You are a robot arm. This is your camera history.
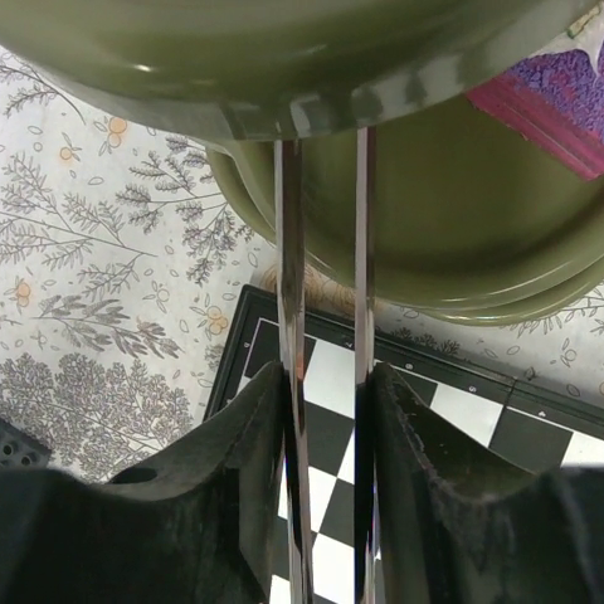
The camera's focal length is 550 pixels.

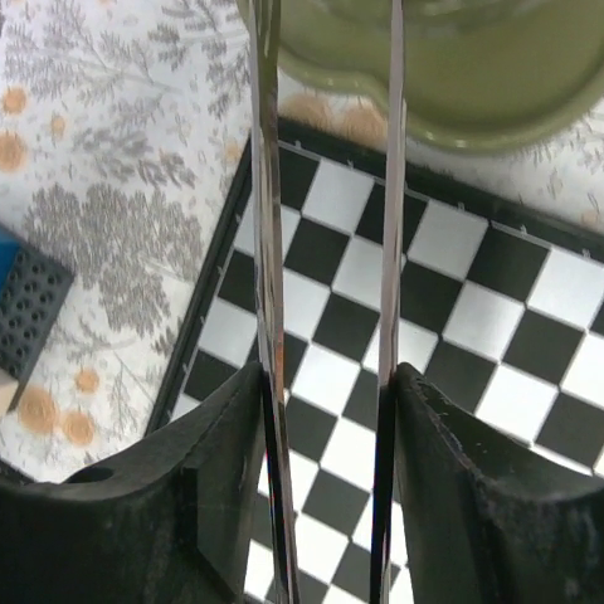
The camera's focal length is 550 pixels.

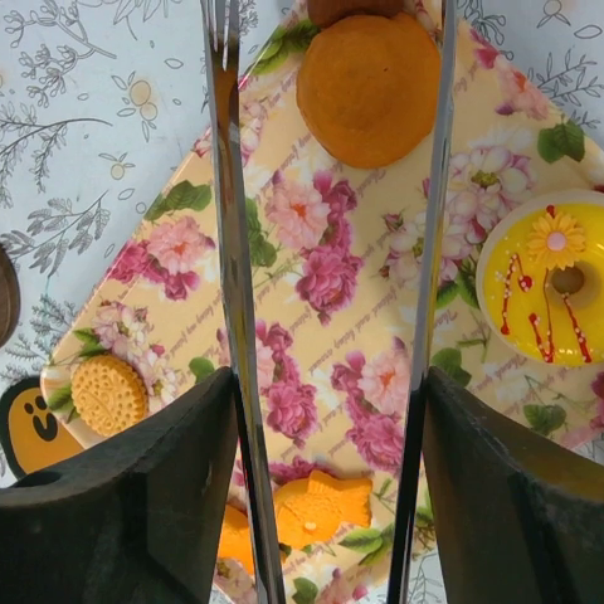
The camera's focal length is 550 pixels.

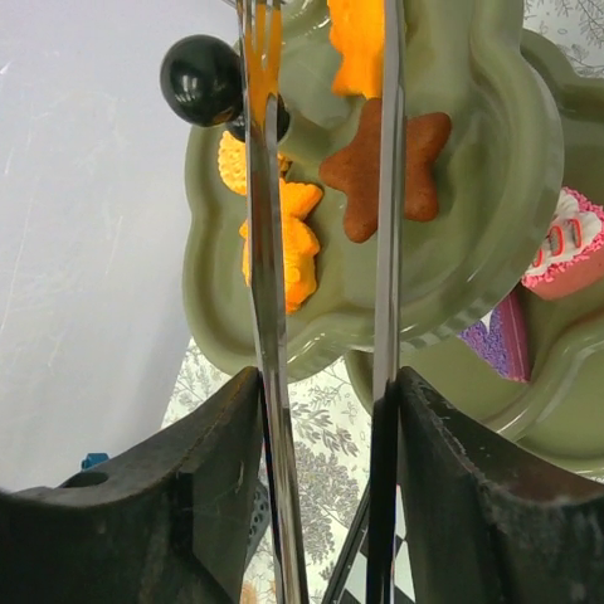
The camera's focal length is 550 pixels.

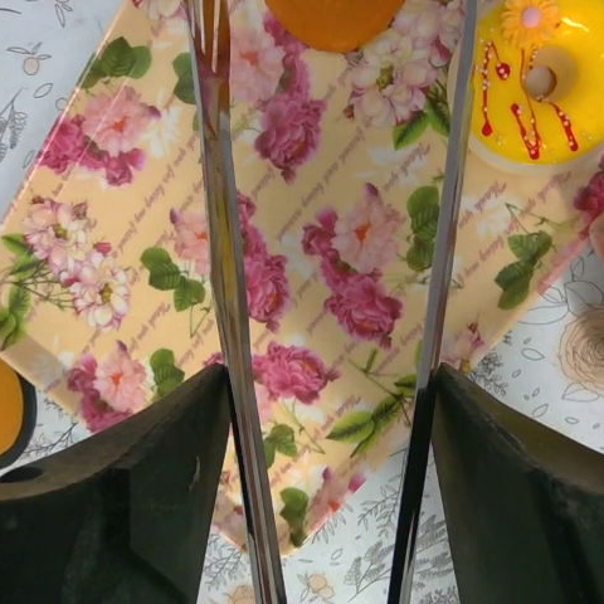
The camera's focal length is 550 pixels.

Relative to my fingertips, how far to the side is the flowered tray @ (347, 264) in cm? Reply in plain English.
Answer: Roughly 0.8 centimeters right.
